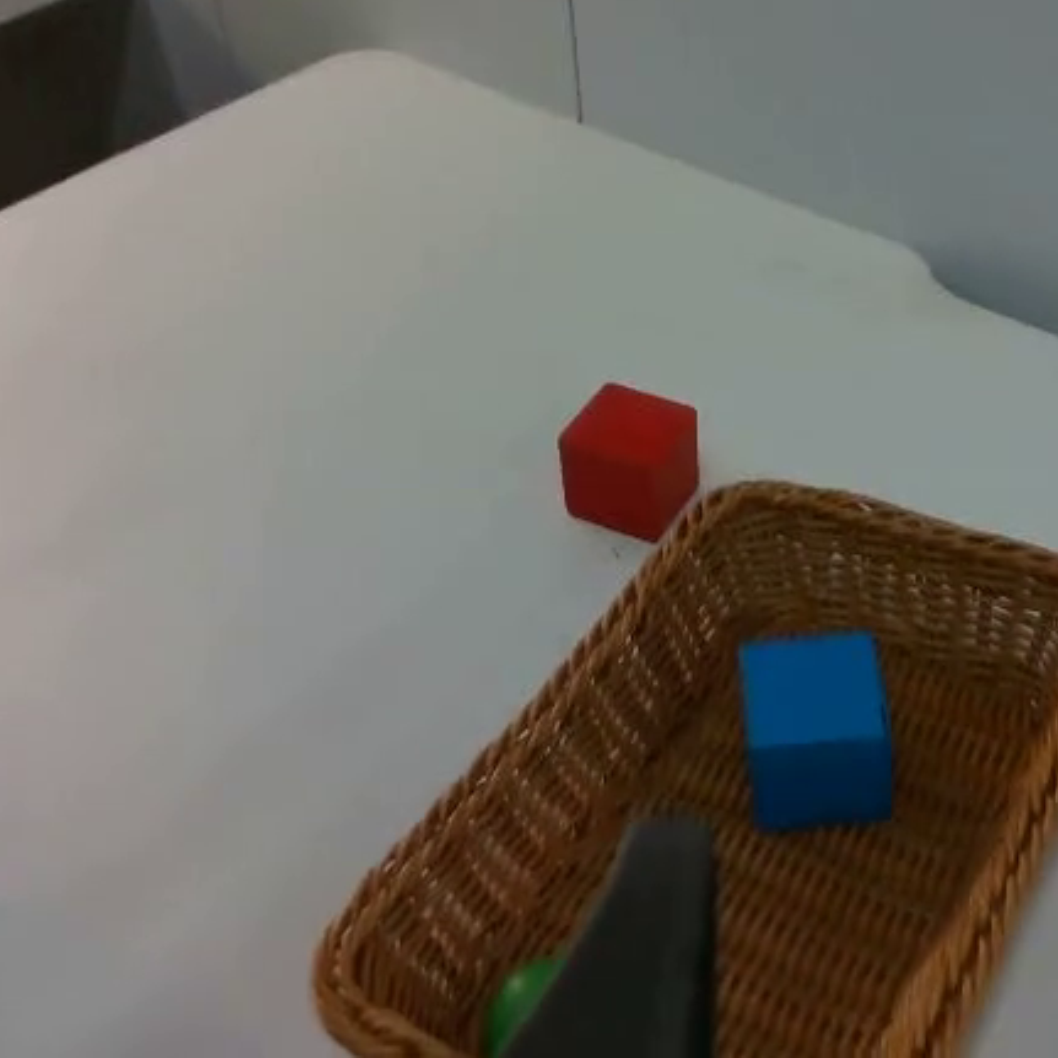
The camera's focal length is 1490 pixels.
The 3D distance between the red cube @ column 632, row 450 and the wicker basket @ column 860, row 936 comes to 0.245 m.
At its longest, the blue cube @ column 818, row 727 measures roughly 0.069 m.
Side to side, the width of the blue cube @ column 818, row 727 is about 0.049 m.
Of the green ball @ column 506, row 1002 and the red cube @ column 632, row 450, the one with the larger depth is the red cube.
